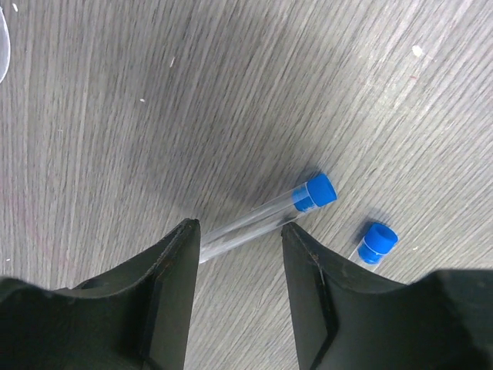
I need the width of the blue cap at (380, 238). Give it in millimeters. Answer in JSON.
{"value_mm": 13}

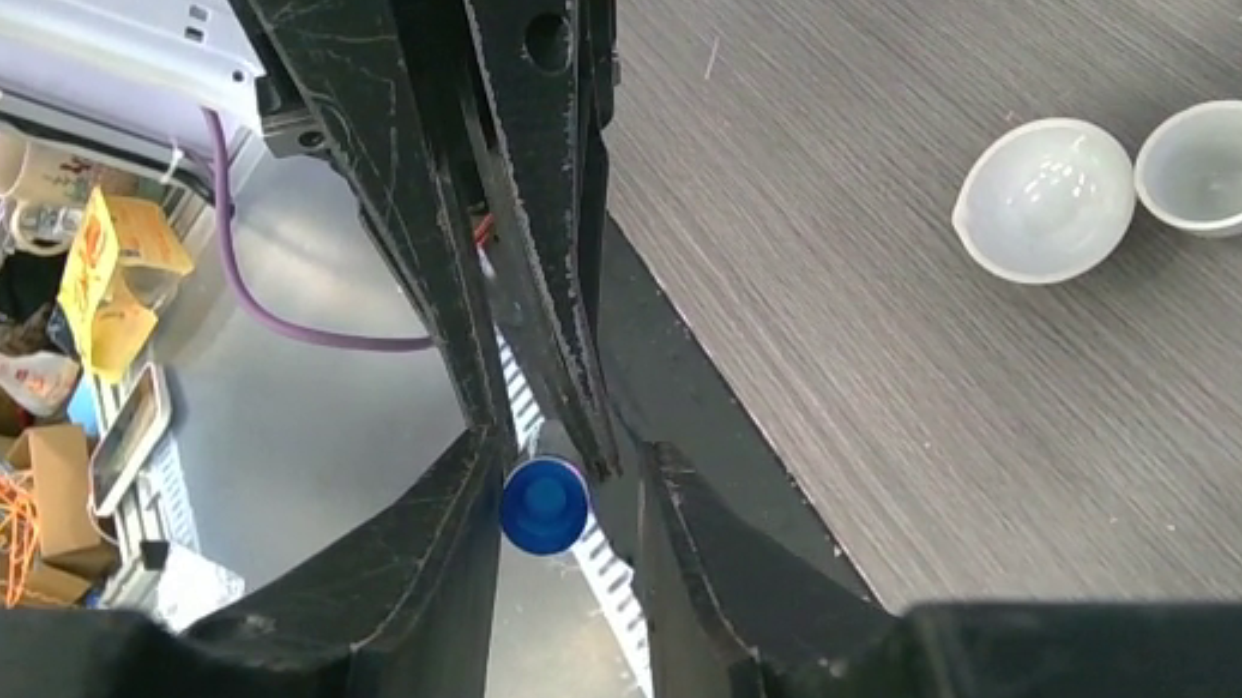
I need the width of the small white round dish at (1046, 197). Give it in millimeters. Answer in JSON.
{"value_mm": 62}

